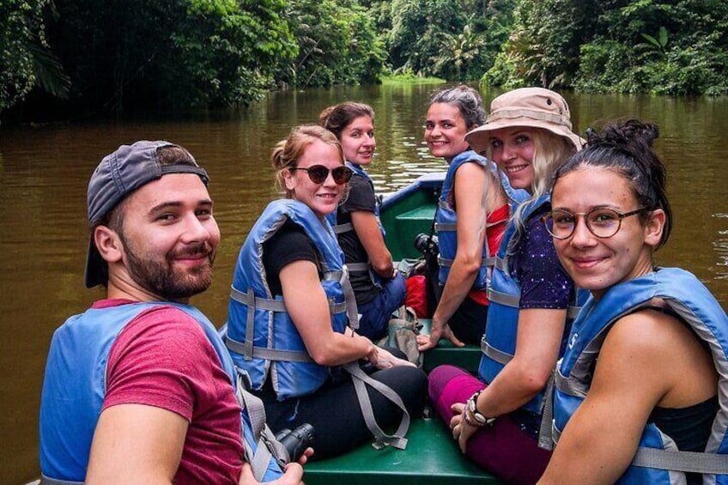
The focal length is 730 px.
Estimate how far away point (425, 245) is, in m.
3.867
